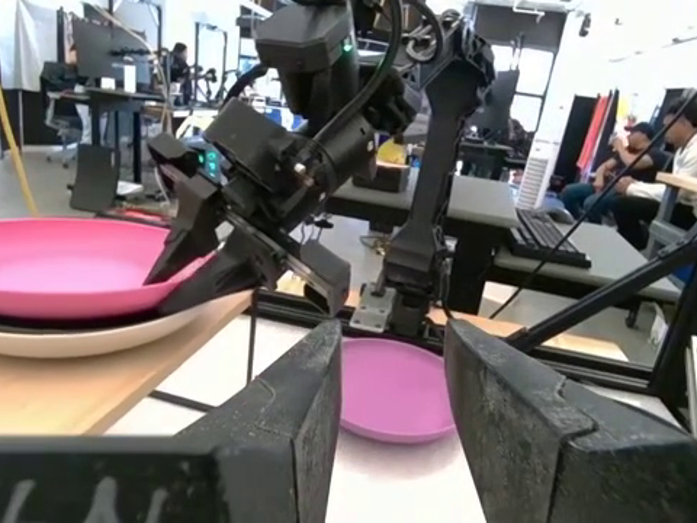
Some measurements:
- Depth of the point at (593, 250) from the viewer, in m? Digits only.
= 1.112
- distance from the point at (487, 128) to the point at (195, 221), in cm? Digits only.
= 348.0
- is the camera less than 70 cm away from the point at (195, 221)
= Yes
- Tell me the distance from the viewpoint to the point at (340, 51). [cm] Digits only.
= 30.4
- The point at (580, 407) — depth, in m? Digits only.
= 0.063
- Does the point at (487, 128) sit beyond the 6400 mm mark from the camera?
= No
